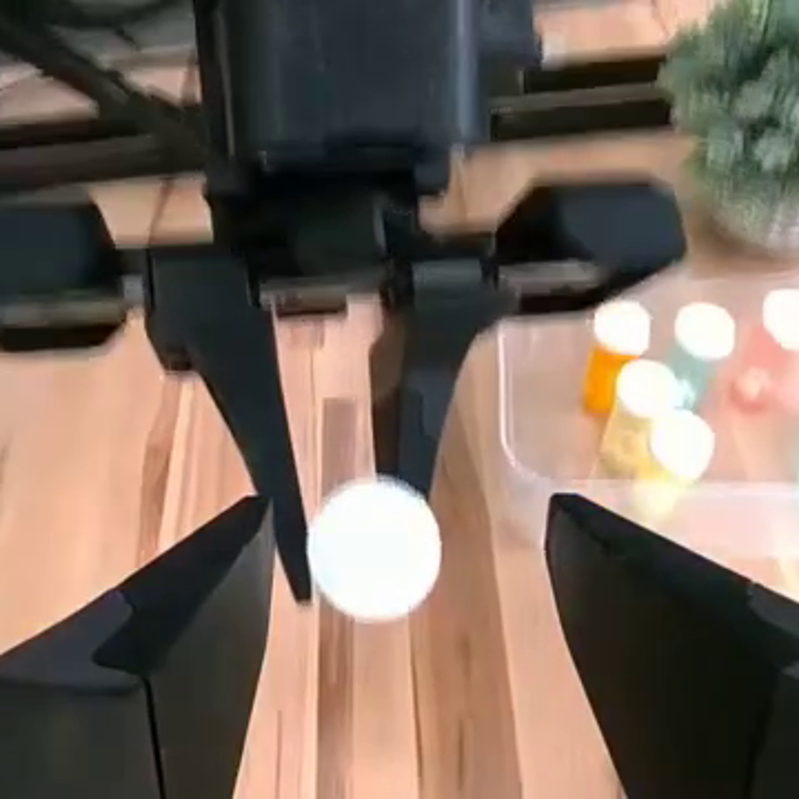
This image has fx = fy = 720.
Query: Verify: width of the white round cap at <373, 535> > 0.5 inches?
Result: yes
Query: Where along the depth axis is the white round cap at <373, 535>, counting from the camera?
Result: 5.6 inches
